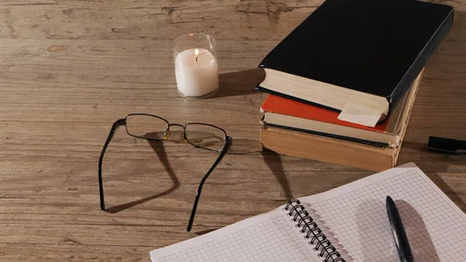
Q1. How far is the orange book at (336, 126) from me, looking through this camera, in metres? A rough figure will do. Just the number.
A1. 1.04

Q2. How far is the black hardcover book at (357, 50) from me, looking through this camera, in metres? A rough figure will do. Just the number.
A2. 1.10

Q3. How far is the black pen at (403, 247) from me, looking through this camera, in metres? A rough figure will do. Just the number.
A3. 0.93

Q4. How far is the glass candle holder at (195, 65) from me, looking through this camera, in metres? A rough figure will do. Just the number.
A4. 1.16

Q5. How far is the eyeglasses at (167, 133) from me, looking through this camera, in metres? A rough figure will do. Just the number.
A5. 1.11

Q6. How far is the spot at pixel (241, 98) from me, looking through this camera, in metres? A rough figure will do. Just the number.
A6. 1.18

